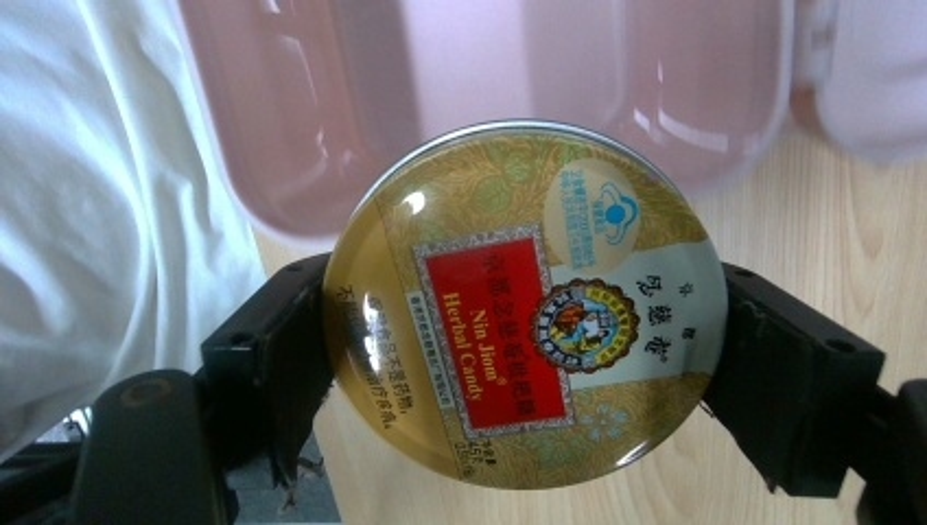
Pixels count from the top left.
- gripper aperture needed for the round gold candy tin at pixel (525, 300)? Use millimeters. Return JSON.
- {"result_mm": 67}
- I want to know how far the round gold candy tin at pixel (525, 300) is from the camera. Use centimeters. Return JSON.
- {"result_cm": 7.7}
